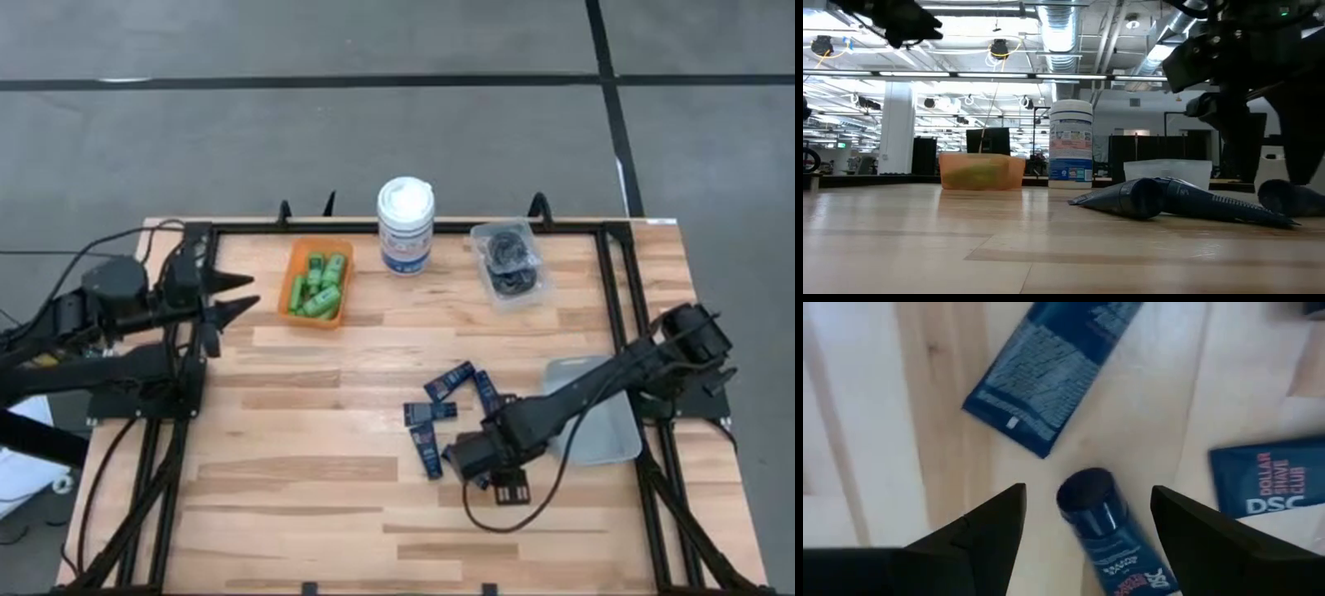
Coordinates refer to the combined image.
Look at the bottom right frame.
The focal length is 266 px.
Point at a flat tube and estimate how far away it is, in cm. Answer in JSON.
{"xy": [1047, 372], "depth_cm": 10.6}
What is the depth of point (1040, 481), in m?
0.140
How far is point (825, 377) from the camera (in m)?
0.121
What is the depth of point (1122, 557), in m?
0.130
